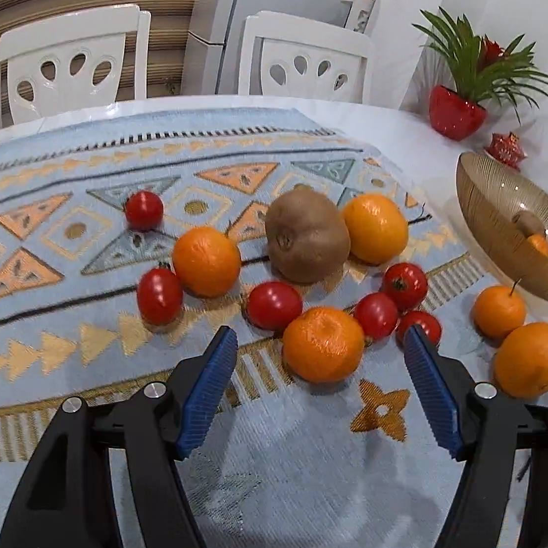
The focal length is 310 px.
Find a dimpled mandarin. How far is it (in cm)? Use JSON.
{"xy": [323, 344], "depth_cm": 14.6}
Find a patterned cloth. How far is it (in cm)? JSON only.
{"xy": [70, 293], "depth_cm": 14.3}
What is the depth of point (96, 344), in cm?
13.0
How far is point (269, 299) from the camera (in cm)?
16.4
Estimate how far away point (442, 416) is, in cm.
7.2
